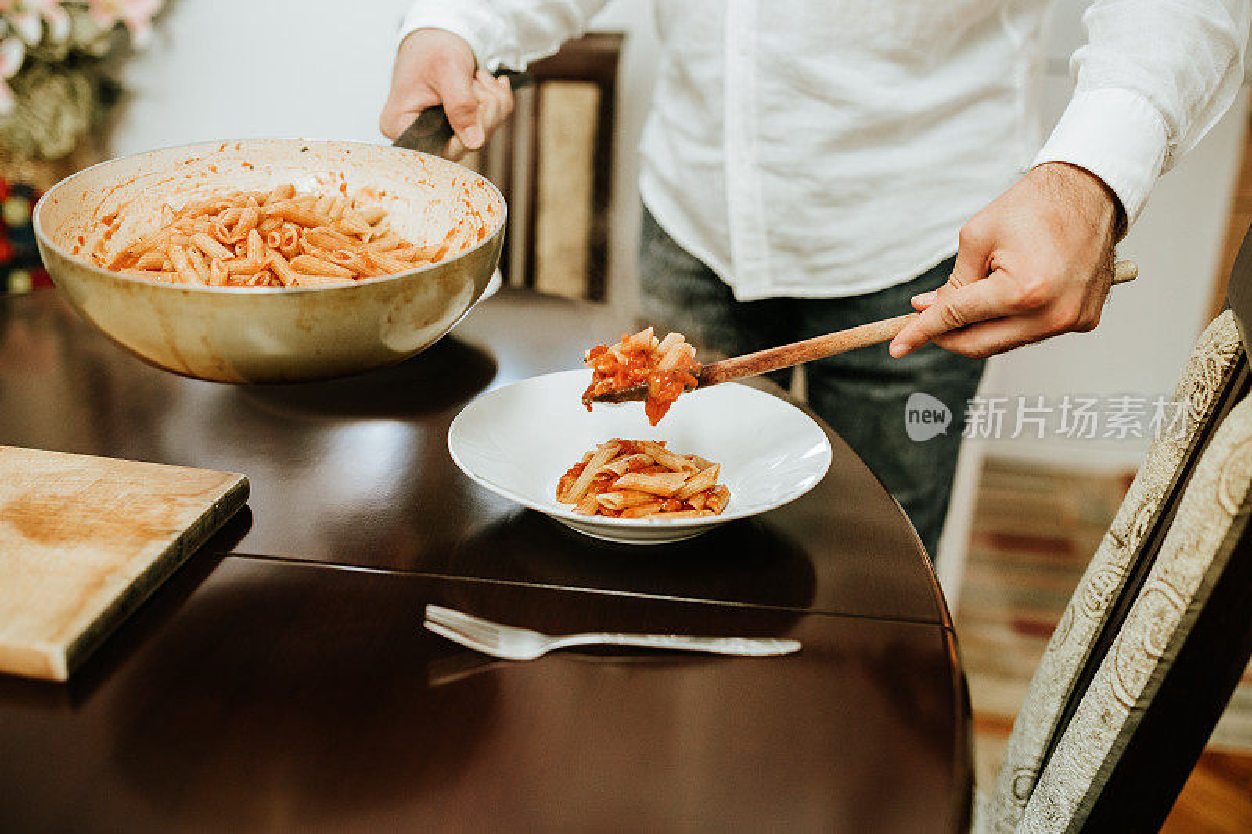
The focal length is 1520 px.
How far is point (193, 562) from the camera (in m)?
0.822
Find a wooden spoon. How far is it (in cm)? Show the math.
Position in the image: (817, 346)
Edges: (592, 398), (1136, 266)
Apparent size = sqrt((1136 - 592)**2 + (398 - 266)**2) = 560 px
Physical size ~ 32.6 cm
Depth = focal length * physical size / apparent size = 1520 * 32.6 / 560 = 88.5 cm
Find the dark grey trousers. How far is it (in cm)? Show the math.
Position in the image: (834, 379)
Edges: (640, 241), (956, 448)
Apparent size = sqrt((956 - 640)**2 + (448 - 241)**2) = 378 px
Physical size ~ 31.0 cm
Depth = focal length * physical size / apparent size = 1520 * 31.0 / 378 = 124.7 cm
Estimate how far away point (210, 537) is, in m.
0.841
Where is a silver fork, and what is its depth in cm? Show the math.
Position in the image: (545, 643)
Edges: (426, 625), (798, 650)
Apparent size = sqrt((798 - 426)**2 + (650 - 625)**2) = 373 px
Physical size ~ 18.9 cm
Depth = focal length * physical size / apparent size = 1520 * 18.9 / 373 = 77.0 cm
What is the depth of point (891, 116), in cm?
115.6
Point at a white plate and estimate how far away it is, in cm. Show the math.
Position in the image: (695, 424)
Edges: (448, 440), (830, 459)
Apparent size = sqrt((830 - 448)**2 + (459 - 440)**2) = 382 px
Physical size ~ 23.2 cm
Depth = focal length * physical size / apparent size = 1520 * 23.2 / 382 = 92.3 cm
